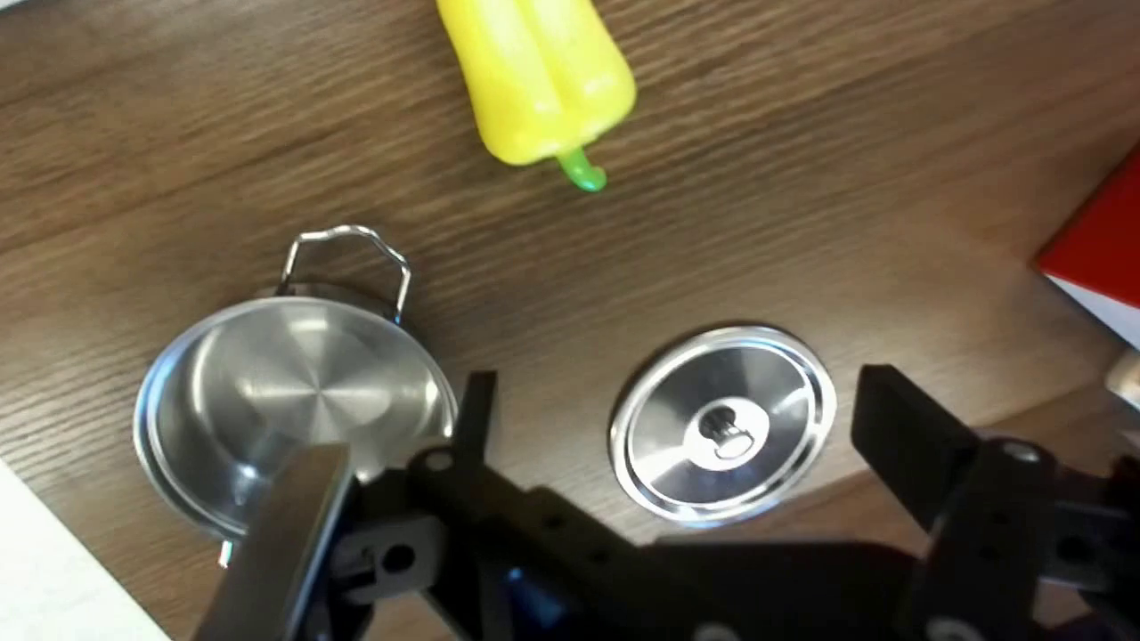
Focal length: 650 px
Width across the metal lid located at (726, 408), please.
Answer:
9.8 cm
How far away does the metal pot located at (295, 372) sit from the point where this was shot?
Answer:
23.9 cm
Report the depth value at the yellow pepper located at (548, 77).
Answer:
18.5 cm
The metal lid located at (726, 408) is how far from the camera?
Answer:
27.5 cm
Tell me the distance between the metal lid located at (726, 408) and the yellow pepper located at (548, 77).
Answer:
15.6 cm
